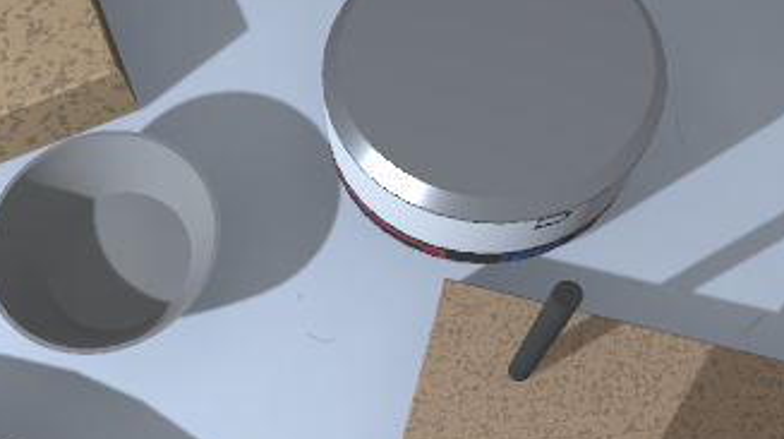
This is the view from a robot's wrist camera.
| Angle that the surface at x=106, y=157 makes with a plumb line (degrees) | 31 |
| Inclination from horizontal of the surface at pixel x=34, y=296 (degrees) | 56 |
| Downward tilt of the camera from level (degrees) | 65 |
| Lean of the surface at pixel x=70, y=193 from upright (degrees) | 35 |
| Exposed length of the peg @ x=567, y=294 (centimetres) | 6 |
